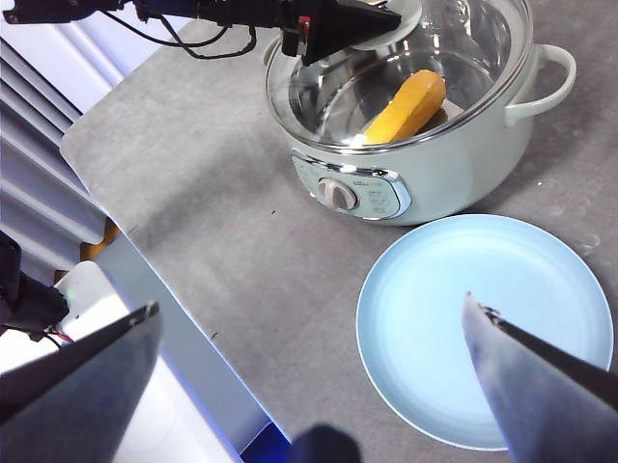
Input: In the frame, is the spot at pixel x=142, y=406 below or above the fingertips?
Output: Below
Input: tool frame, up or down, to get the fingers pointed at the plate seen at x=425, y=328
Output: down
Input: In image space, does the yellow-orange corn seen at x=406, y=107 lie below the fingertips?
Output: No
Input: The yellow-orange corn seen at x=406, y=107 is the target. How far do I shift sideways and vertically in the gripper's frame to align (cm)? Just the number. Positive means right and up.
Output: 8.7, 3.1
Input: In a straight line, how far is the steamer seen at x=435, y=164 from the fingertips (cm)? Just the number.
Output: 25.3
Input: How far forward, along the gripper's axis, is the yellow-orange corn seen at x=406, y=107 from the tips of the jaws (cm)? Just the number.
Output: 31.8
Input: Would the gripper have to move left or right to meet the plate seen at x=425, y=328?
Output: right
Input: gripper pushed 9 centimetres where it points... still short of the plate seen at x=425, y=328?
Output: Yes
